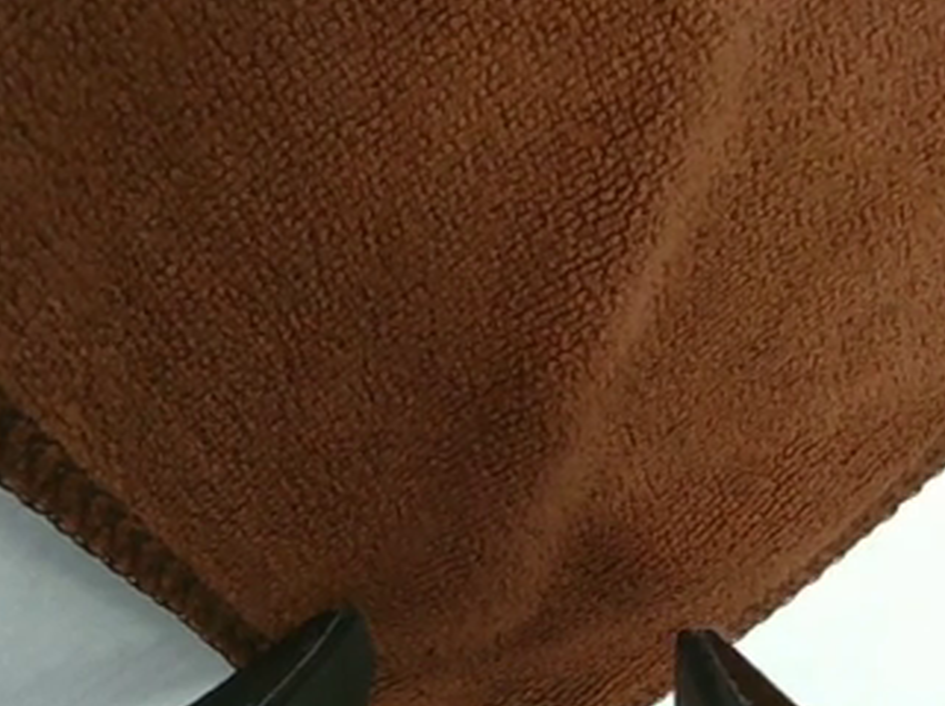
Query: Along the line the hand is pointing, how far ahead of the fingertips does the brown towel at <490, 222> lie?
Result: 0.9 inches
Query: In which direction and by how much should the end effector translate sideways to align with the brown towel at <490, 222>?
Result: 0.1 inches left
